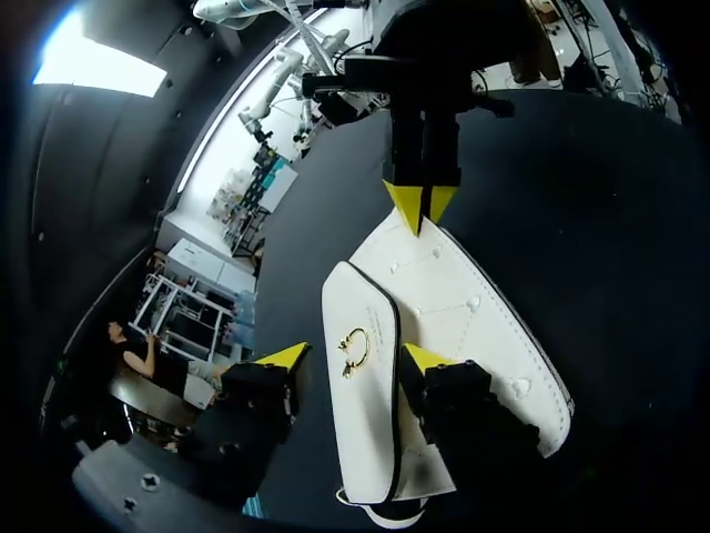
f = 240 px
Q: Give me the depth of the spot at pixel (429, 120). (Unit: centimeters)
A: 12.6 cm.
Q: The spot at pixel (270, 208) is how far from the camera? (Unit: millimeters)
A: 1500 mm.
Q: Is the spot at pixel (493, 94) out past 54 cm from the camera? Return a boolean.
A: False
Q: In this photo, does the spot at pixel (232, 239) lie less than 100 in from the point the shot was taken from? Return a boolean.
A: False
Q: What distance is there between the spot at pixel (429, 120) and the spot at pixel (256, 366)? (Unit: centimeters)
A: 16.8 cm.
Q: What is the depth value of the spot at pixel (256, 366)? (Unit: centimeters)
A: 8.8 cm.
